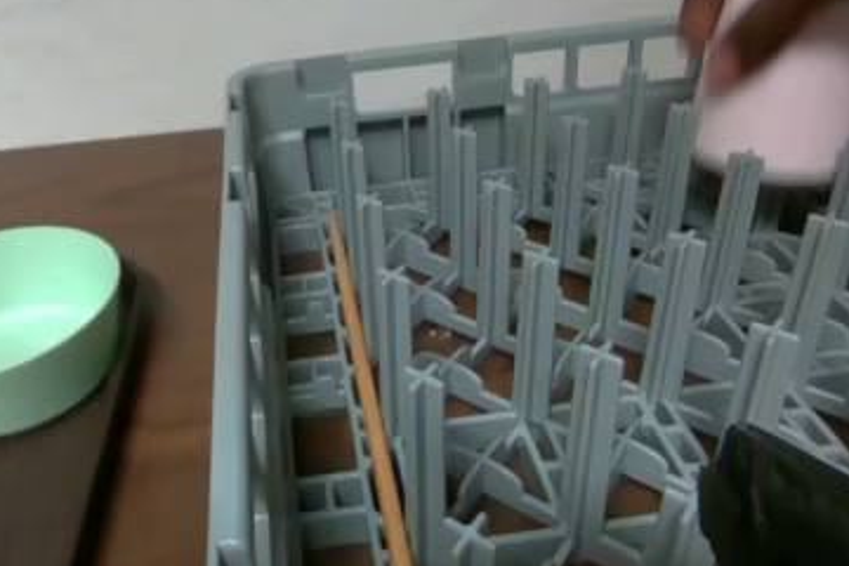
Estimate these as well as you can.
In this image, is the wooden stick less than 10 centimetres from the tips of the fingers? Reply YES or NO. NO
